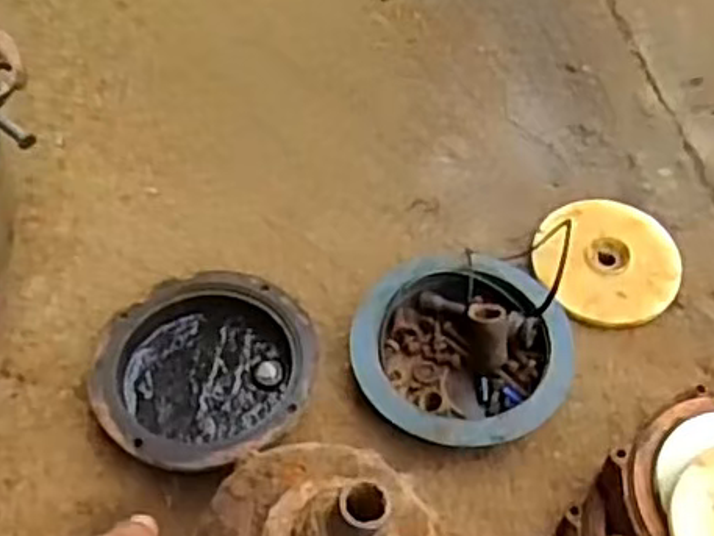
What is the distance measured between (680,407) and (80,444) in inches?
15.77

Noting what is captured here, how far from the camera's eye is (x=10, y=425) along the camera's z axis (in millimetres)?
651

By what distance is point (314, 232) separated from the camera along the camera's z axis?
29.34 inches

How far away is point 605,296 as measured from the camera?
0.689 m

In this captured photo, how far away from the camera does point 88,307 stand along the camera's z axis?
0.700 metres

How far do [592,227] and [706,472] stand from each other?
0.252 metres

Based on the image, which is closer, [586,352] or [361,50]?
[586,352]

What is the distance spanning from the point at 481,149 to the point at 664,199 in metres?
0.158

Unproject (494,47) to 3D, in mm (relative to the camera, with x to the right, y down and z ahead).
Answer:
(130, -208, 876)

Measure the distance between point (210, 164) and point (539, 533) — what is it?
40.7 centimetres

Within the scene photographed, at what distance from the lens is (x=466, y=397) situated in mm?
645

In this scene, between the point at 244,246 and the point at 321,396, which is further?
the point at 244,246

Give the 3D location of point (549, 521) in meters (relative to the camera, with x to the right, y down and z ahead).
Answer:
(0.126, 0.166, 0.599)

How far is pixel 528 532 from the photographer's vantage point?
0.596m

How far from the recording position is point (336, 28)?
35.25 inches

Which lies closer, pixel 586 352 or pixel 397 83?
pixel 586 352

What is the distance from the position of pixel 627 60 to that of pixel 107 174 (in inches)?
19.00

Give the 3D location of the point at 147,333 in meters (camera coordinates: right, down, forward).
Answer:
(-0.148, 0.047, 0.665)

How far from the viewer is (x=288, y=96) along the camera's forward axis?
2.753 ft

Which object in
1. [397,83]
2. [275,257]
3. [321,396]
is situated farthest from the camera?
[397,83]

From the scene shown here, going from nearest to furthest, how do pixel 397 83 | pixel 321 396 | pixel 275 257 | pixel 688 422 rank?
1. pixel 688 422
2. pixel 321 396
3. pixel 275 257
4. pixel 397 83

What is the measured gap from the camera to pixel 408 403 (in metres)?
0.614

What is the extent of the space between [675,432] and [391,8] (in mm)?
526
